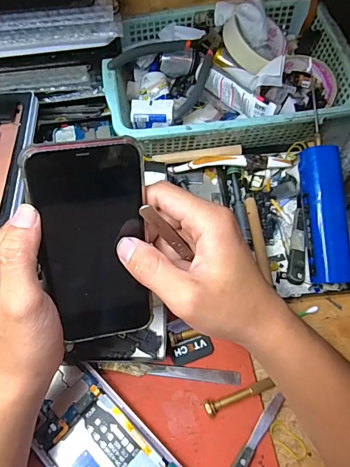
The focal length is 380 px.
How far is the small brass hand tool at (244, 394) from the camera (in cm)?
32.5
